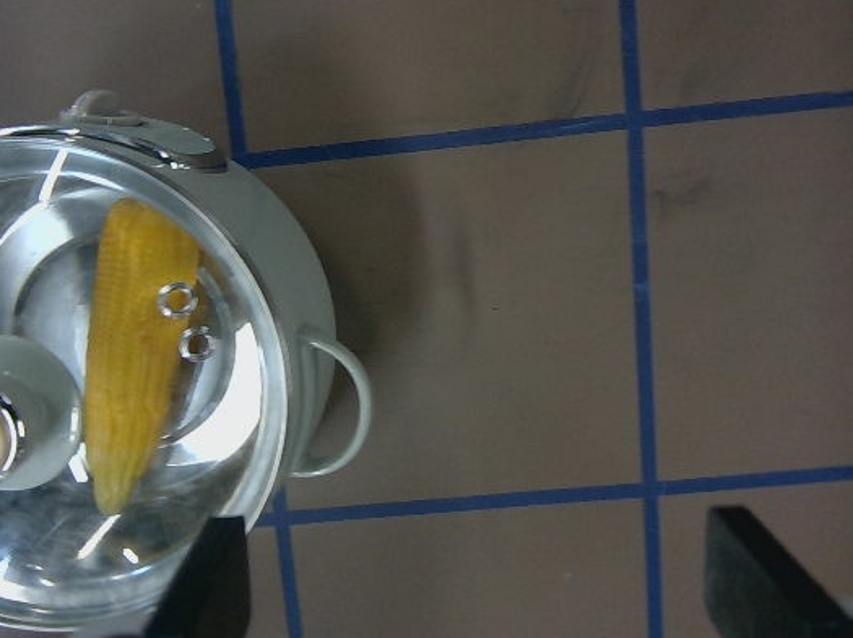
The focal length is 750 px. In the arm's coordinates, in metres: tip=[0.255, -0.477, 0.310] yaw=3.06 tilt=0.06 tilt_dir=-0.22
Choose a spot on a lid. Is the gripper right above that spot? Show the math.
Lid: at (21, 265)
Spot straight below the gripper: (463, 297)
Offset right in the image ≈ -0.251 m
Offset up in the image ≈ 0.031 m
Image right, in the arm's axes = (cos(yaw), sin(yaw)) = (cos(3.06), sin(3.06)) = (-0.997, 0.082)
Image up, in the arm's axes = (-sin(yaw), cos(yaw)) = (-0.082, -0.997)
Move = offset right × image right + offset up × image up = -0.251 × (-0.997, 0.082) + 0.031 × (-0.082, -0.997) = (0.248, -0.051) m
Target = tip + move = (0.255, -0.477) + (0.248, -0.051) = (0.503, -0.528) m
Length of the move = √(0.248² + (-0.051)²) = 0.253 m
Lined up (within 0.02 m)? 0.253 ≥ 0.02, so no
